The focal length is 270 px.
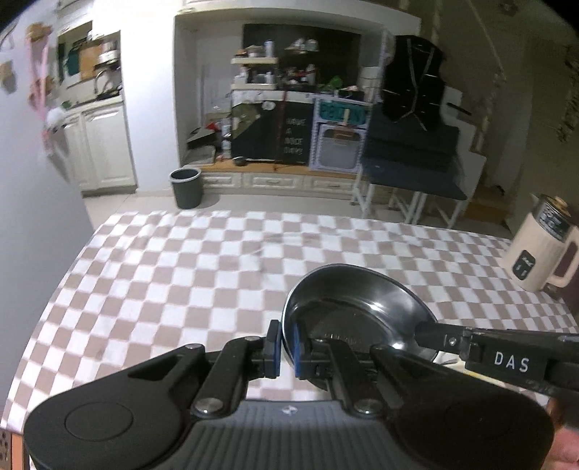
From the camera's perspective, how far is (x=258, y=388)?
0.30 meters

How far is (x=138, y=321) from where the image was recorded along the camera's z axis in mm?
353

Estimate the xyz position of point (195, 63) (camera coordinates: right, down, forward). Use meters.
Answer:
(-0.731, -1.602, 1.619)

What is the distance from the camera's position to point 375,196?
2048mm

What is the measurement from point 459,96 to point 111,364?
2322 mm

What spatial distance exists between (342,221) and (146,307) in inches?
16.86

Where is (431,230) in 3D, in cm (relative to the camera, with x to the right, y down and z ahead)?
(34.8, -8.4, 59.1)

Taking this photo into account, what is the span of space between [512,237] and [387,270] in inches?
102.85

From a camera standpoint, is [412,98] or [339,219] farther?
[412,98]

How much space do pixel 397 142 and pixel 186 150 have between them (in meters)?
1.60

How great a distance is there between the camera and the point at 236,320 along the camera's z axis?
1.242 ft

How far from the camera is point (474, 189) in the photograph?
1919 mm

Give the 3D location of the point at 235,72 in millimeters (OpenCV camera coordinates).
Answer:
(-386, -1424, 1608)

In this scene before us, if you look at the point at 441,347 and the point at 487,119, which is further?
the point at 487,119

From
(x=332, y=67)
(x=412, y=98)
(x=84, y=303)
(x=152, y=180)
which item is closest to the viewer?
(x=84, y=303)

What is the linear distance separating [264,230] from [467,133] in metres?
2.04

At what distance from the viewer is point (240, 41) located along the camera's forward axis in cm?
154.9

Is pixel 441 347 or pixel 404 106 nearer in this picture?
pixel 441 347

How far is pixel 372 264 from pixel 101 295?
1.601 feet

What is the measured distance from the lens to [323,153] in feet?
6.08

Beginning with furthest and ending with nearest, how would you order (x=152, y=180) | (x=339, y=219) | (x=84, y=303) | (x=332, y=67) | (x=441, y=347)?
1. (x=152, y=180)
2. (x=332, y=67)
3. (x=339, y=219)
4. (x=84, y=303)
5. (x=441, y=347)

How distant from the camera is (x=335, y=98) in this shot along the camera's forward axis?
1569 millimetres

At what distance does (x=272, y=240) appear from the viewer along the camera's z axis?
20.31 inches
